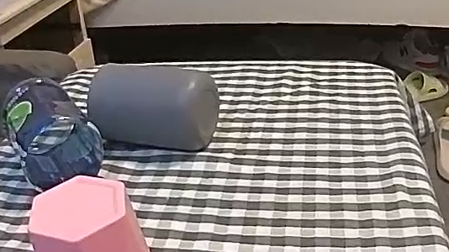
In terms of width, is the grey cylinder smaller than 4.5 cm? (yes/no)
no
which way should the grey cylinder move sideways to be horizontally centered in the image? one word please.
right
